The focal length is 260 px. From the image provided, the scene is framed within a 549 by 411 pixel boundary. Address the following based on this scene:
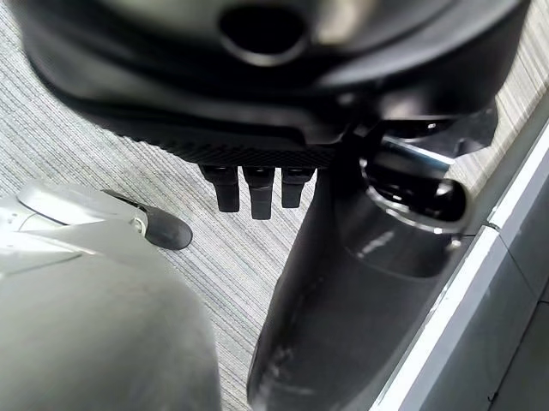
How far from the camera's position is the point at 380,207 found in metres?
0.071

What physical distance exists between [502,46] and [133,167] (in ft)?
1.909

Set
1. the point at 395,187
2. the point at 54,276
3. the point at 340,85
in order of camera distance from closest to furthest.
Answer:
the point at 340,85, the point at 395,187, the point at 54,276

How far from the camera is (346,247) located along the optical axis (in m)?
0.080

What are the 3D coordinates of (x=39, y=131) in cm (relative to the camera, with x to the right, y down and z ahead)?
(-44.7, -15.2, 46.3)

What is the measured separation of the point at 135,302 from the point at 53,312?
1.35 inches

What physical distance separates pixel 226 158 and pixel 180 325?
0.116 metres

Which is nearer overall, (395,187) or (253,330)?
(395,187)

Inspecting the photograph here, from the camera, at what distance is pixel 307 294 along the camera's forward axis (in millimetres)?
93

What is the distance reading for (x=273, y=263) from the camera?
633mm

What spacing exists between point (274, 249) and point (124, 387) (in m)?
0.518

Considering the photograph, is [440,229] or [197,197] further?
[197,197]

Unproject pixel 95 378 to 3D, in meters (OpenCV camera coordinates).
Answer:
(-0.103, 0.088, 0.139)

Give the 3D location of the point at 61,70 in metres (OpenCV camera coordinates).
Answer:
(-0.044, -0.028, 0.050)

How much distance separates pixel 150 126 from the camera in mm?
63

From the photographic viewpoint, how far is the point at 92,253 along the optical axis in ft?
0.562

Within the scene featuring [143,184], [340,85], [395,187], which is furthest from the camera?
[143,184]

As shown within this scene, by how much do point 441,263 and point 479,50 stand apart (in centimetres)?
5.2

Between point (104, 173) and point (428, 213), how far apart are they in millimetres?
582

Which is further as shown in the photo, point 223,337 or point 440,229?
point 223,337

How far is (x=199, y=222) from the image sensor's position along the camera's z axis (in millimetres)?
564

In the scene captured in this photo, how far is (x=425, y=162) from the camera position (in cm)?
7.3

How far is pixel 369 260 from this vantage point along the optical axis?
0.078m
